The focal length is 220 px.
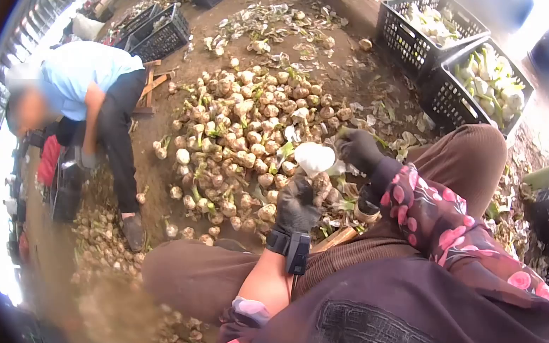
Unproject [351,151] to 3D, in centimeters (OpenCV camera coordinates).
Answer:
(15.5, -4.1, 41.9)

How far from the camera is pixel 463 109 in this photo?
0.439 m

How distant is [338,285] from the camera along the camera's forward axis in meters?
0.220

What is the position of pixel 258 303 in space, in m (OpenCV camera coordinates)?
(-0.033, 0.205, 0.295)

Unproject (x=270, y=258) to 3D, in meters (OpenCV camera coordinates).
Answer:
(-0.010, 0.146, 0.346)

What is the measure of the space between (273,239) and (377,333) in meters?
0.246

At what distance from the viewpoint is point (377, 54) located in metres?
0.786

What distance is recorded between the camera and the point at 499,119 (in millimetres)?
433

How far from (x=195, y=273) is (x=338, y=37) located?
3.584 ft

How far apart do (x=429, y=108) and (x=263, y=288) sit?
75.1cm

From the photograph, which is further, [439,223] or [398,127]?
[398,127]

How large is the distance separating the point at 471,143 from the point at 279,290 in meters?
0.448

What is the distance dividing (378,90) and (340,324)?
2.758 ft

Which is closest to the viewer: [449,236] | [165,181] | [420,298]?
[420,298]

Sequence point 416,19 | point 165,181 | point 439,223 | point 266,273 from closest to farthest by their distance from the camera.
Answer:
point 439,223 < point 266,273 < point 416,19 < point 165,181

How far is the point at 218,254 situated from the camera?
38.8 cm

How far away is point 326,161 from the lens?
1.107 ft

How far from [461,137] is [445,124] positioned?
1.130 feet

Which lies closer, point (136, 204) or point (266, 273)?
point (266, 273)

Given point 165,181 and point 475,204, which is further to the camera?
point 165,181

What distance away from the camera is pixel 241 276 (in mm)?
376

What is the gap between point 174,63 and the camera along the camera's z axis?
1198 millimetres

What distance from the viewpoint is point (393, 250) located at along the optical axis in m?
0.301
